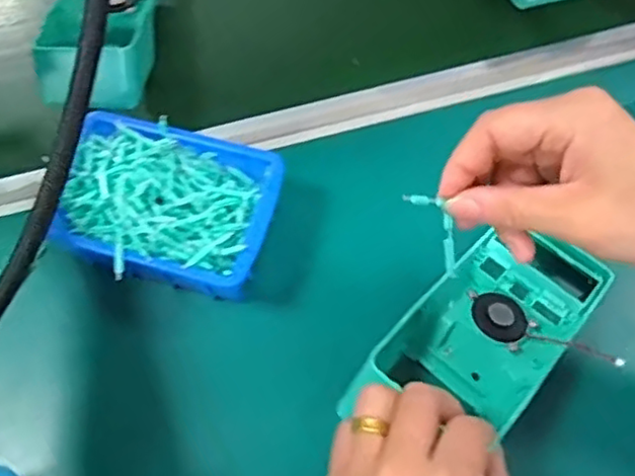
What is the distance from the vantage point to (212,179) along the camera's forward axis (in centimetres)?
43.2

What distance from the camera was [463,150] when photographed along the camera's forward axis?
0.320 meters

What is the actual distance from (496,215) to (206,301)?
0.676ft

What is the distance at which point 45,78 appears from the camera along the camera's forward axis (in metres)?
0.486

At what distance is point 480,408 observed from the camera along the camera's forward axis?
1.329 ft

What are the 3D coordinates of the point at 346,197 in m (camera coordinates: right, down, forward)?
(0.021, -0.029, 0.471)

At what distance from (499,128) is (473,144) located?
0.015 metres

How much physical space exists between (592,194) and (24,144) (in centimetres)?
41.7

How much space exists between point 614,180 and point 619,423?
0.189m

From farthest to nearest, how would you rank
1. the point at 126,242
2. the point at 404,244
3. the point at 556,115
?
the point at 404,244
the point at 126,242
the point at 556,115

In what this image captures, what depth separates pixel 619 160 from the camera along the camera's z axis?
0.290 m

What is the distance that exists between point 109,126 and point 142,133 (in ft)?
0.090

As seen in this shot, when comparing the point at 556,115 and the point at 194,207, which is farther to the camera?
the point at 194,207

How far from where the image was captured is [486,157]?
12.50 inches

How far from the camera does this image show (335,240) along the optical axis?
0.461m

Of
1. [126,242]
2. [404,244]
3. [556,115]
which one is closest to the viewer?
[556,115]

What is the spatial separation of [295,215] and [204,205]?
7.5 centimetres

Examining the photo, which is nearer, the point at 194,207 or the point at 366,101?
the point at 194,207

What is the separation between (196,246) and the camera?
1.328 feet

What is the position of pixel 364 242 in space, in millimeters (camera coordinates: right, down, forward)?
(32, 3, 460)

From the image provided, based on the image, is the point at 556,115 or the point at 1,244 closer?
the point at 556,115

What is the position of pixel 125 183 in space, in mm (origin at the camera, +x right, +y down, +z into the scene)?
(-120, -34, 405)

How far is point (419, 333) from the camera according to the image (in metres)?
0.416
